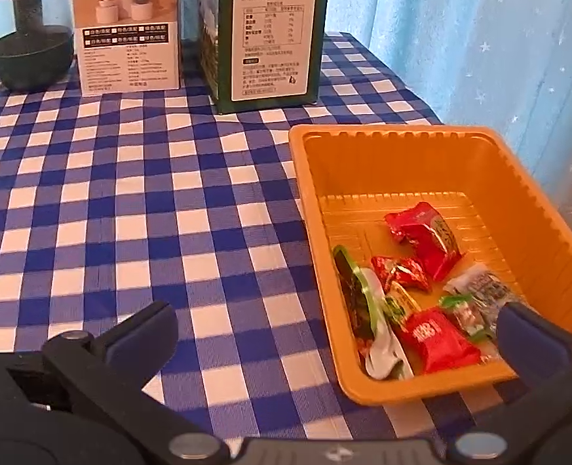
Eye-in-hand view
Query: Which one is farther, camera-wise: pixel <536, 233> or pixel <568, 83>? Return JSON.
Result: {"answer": "pixel <568, 83>"}
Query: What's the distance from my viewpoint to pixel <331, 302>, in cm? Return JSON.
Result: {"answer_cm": 29.6}
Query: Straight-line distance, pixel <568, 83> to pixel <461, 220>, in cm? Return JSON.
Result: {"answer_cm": 70.1}
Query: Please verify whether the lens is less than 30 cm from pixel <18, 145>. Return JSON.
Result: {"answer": false}
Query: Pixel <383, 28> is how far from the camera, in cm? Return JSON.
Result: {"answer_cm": 86.1}
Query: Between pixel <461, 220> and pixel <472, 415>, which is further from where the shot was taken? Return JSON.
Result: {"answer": "pixel <461, 220>"}
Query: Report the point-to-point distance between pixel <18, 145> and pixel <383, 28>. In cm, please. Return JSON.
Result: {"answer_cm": 67.9}
